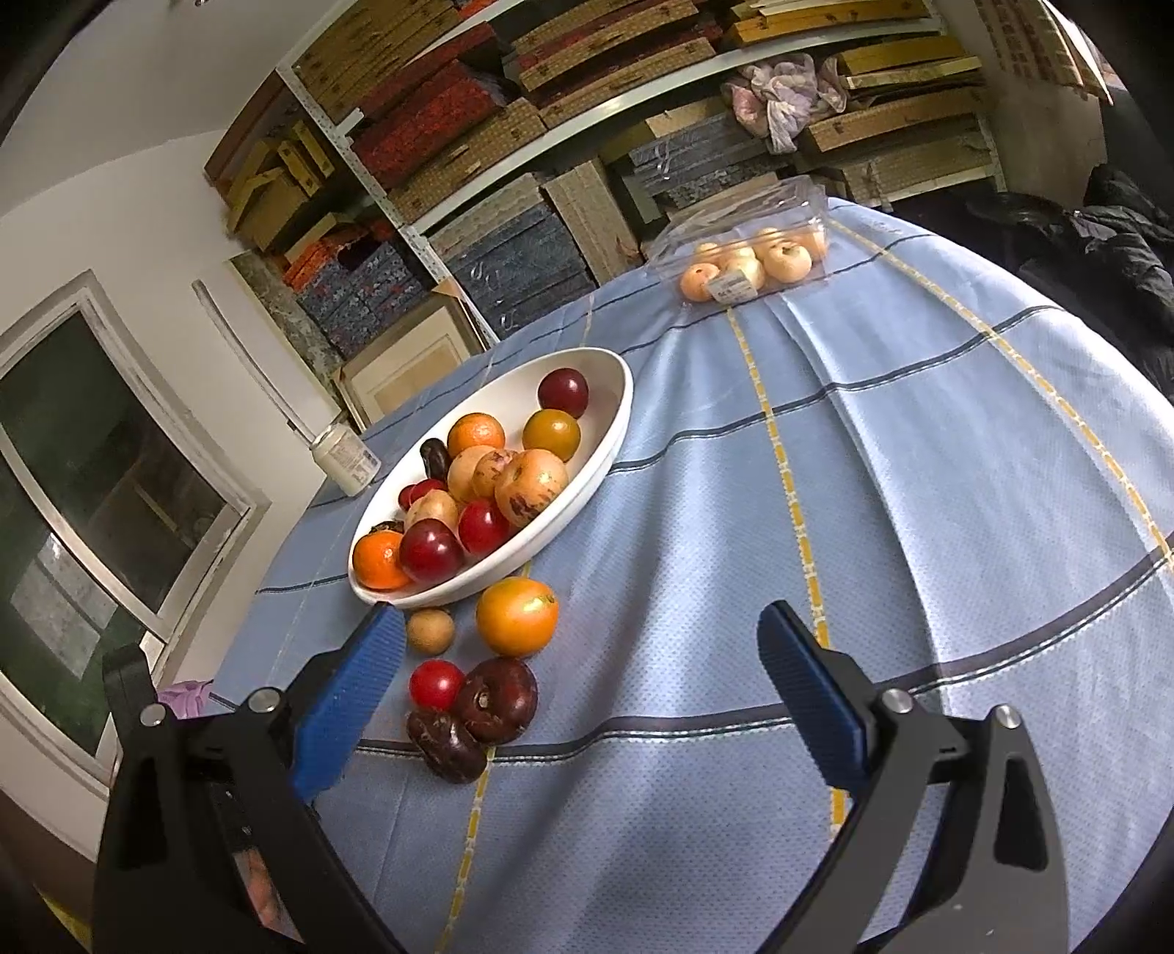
<question>0.064m of clearance, enough for the orange-yellow fruit seen at 515,610?</question>
<answer>Yes</answer>
<question>Not the pixel distance, the real one: how far is the small red tomato seen at 438,680 from the orange-yellow fruit seen at 515,610?</question>
<answer>0.054m</answer>
<question>Compare the depth of the small red tomato seen at 438,680 and the white bowl. Which is farther?</question>
<answer>The white bowl</answer>
